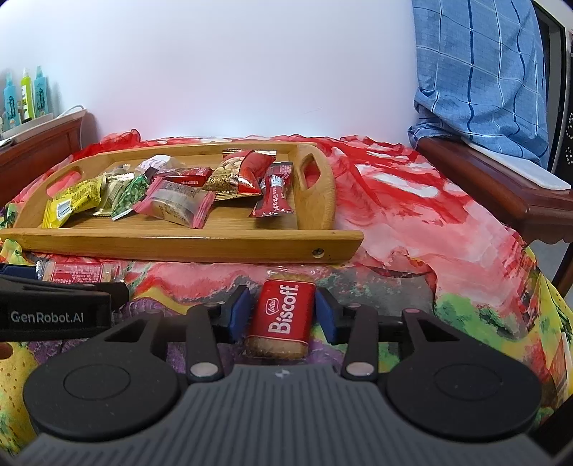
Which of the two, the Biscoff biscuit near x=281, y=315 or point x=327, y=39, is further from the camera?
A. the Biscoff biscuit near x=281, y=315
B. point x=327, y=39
B
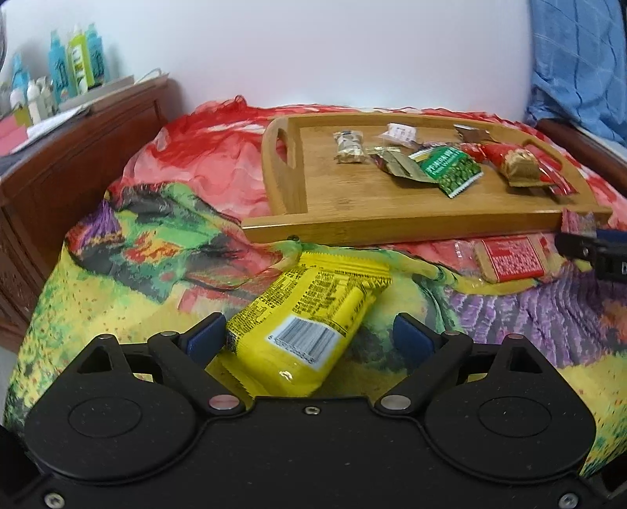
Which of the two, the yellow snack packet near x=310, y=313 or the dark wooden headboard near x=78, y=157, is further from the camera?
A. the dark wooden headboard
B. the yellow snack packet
A
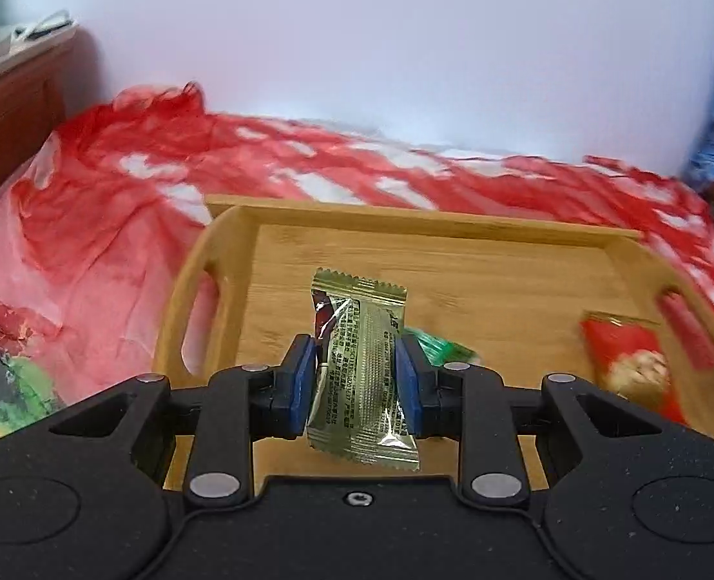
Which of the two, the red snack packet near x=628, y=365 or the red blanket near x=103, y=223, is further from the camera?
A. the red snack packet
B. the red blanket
B
